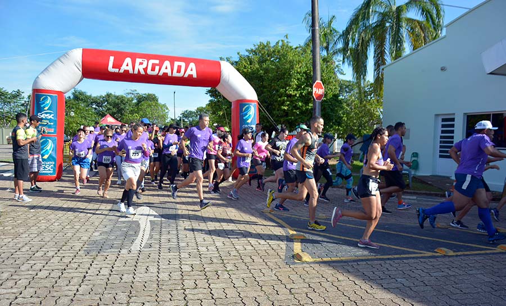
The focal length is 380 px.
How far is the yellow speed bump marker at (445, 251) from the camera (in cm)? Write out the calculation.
Edge pixels: (435, 249), (454, 254)
True size across the line of sight ≈ 27.2 cm
Apparent size = sqrt((454 - 435)^2 + (254 - 249)^2) = 20 px
Depth = focal length * true size / apparent size = 380 * 27.2 / 20 = 516.8 cm
